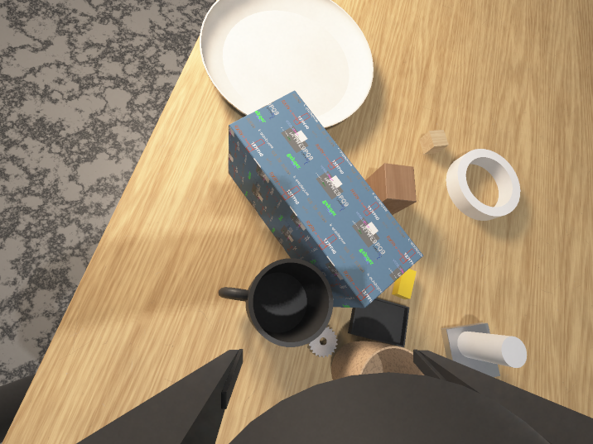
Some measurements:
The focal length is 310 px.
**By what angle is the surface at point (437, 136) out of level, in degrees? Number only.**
0

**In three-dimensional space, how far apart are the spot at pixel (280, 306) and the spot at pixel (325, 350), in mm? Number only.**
70

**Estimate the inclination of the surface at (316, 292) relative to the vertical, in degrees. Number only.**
1

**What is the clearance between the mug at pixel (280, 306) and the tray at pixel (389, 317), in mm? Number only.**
53

